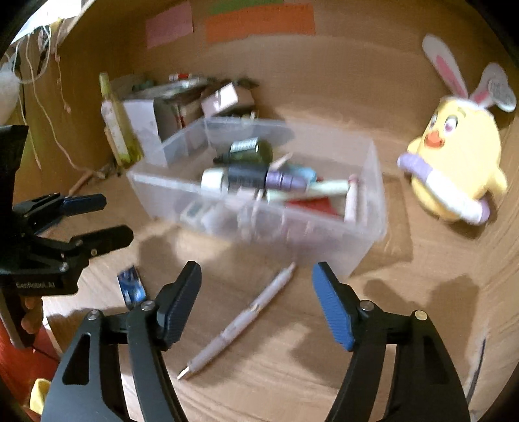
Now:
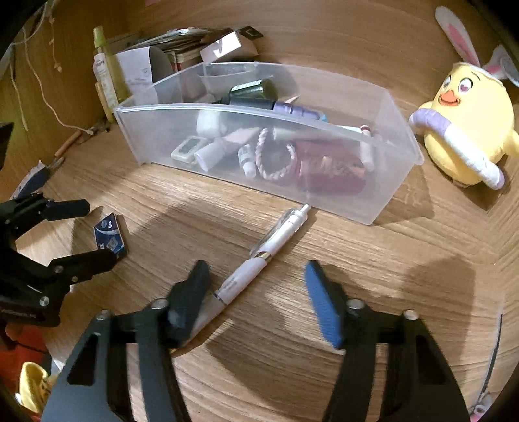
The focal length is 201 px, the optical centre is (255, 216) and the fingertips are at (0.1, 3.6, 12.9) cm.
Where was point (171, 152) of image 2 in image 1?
[180, 214]
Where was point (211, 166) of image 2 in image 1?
[215, 230]
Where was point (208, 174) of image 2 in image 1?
[212, 236]
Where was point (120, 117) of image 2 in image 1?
[133, 182]
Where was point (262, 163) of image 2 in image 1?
[256, 231]
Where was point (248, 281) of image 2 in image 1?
[244, 326]
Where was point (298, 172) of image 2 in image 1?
[286, 237]
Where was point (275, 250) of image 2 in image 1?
[266, 302]
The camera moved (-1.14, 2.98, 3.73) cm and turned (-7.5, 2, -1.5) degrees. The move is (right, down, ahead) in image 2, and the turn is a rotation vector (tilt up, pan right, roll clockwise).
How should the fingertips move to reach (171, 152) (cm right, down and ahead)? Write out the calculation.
In image 1: (180, 214)
Lens distortion: too large to triangulate
Estimated depth ≈ 17.2 cm
Right of the camera ≈ -8.0 cm
Down from the camera ≈ -6.1 cm
From the fingertips = (right, down, depth) - fingertips = (-8.0, -6.1, 17.2) - (0.1, 3.6, 12.9) = (-8.1, -9.7, 4.3) cm
Between the fingers? no
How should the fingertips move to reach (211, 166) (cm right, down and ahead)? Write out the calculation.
In image 1: (215, 230)
Lens distortion: small
Without the rotation = (215, 230) rotated by (7.5, -2, 1.5) degrees = (208, 203)
Disparity in y = 203 - 166 = 37 px
Pixels from centre = 203 - 216 = -13 px
Depth = (focal length * move down - pixels from centre * move ahead) / disparity = (201 * 2.98 - (-13) * 3.73) / 37 = (598.98 - (-48.49)) / 37 = 647.47 / 37 = 17.5 cm
Right of the camera ≈ -4.0 cm
Down from the camera ≈ -4.6 cm
From the fingertips = (right, down, depth) - fingertips = (-4.0, -4.6, 17.5) - (0.1, 3.6, 12.9) = (-4.1, -8.2, 4.6) cm
Between the fingers? no
